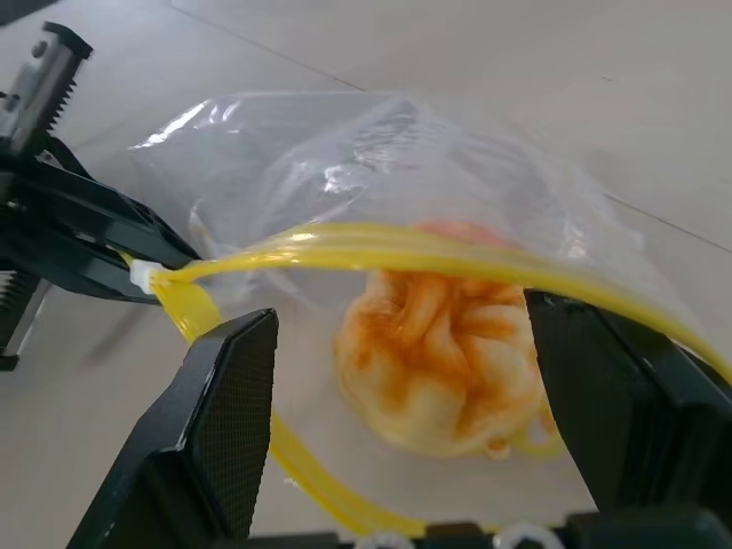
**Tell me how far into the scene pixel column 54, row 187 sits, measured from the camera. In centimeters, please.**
14.8 cm

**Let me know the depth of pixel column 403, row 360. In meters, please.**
0.131 m

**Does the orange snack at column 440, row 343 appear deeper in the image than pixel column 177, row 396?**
yep

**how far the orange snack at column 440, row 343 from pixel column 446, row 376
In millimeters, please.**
9 mm

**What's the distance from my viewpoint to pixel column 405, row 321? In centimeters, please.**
13.2 cm

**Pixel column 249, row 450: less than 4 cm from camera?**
nope

